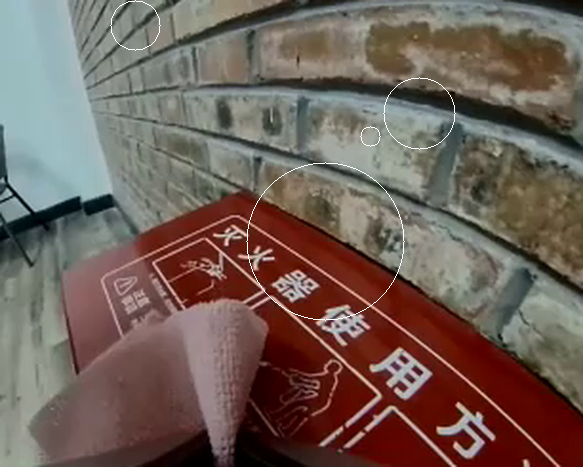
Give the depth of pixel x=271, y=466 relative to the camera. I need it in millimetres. I'd say 65 mm.
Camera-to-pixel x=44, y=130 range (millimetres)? It's about 1259 mm away.
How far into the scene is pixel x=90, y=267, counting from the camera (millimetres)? It's about 193 mm away.
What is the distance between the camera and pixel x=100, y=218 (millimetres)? 1465 mm or so.
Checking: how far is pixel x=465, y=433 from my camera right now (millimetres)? I'd say 96 mm.
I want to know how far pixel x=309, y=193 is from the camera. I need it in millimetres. Roughly 253 mm.
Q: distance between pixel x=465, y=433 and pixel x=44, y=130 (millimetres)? Best guess: 1980 mm.
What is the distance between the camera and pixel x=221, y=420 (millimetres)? Roughly 82 mm from the viewpoint.
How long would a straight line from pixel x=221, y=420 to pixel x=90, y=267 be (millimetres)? The distance is about 181 mm.
